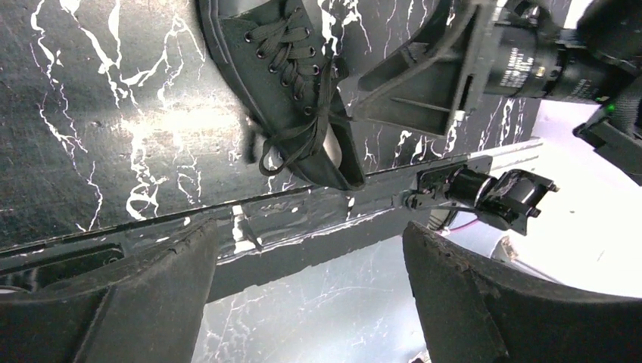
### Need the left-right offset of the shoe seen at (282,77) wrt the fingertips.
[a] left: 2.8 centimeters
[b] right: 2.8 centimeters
a

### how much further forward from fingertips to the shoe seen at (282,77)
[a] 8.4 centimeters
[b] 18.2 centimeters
b

